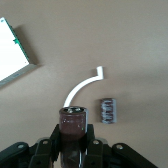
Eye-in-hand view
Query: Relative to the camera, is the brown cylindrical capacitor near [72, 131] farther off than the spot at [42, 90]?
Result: no
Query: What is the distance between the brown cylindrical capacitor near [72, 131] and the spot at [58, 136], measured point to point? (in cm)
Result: 1.8
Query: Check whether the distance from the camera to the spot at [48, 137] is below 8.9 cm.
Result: no
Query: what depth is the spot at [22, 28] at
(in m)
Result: 0.287
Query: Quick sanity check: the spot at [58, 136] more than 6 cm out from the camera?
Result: yes
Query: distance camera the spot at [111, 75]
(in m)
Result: 0.283
